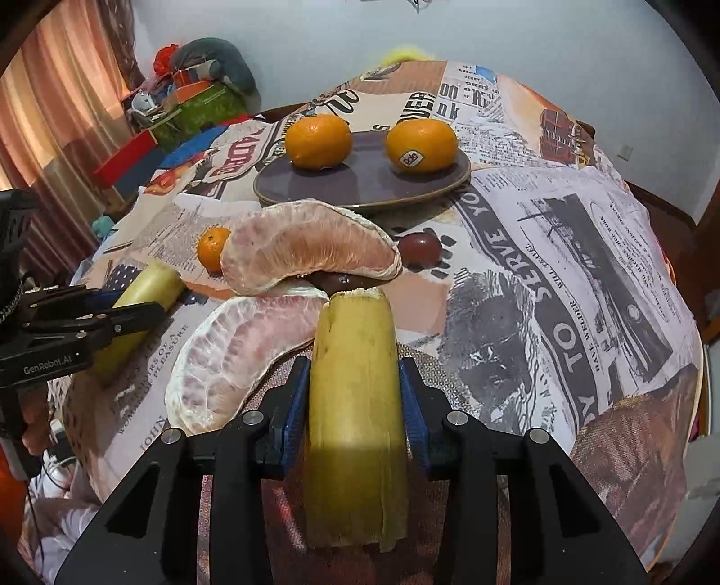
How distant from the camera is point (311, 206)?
14.6 centimetres

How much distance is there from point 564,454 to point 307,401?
0.091 m

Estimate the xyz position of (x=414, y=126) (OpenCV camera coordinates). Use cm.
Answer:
(5.2, -14.3, 19.6)

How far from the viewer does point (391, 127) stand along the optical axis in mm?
322

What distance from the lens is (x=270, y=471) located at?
0.205ft

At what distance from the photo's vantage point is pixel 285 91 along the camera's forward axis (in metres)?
1.254

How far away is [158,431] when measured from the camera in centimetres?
11.9

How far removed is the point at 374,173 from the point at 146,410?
26.0 cm

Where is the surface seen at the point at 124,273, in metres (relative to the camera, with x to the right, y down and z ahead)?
(-0.225, -0.024, 0.207)

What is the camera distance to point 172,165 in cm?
73.8

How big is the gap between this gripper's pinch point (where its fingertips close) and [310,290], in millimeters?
57

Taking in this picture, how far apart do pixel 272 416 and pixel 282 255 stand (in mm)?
89

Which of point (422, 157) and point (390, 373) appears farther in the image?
point (422, 157)

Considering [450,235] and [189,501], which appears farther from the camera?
[450,235]

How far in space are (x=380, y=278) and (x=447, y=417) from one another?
97mm

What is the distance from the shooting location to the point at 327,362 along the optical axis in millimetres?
105

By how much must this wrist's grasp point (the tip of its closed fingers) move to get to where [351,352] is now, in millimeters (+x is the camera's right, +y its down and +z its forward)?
(-1, -16, -26)

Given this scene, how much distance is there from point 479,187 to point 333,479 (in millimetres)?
220

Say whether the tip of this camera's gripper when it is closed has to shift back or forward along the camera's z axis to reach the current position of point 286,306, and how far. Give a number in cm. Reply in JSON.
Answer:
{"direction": "forward", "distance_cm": 2.0}

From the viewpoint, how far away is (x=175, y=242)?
22.2 centimetres

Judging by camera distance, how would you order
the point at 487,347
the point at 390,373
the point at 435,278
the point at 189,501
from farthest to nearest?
the point at 435,278 > the point at 487,347 > the point at 390,373 > the point at 189,501

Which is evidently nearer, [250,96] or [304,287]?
[304,287]

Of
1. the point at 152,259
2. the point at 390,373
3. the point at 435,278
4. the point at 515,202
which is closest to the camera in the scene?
the point at 390,373

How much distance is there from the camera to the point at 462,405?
11.2 cm

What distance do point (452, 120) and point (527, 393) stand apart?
383 mm

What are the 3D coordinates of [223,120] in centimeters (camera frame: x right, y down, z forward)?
(-74.0, -102.6, 123.8)

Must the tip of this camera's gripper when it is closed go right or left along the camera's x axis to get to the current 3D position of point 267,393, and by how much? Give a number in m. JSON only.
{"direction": "left", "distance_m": 0.031}
